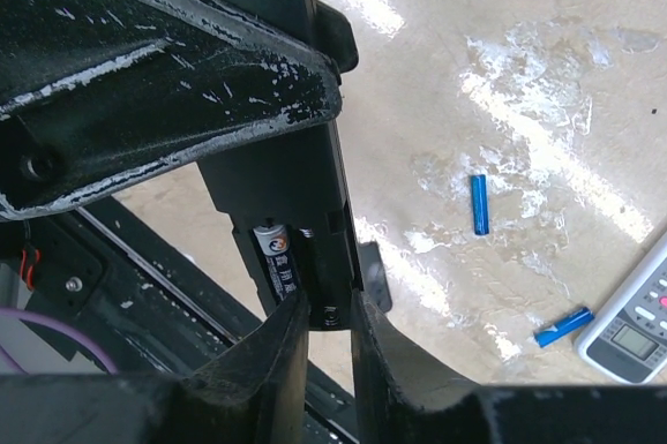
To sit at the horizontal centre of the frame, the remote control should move left.
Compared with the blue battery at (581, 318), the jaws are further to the left in the image.
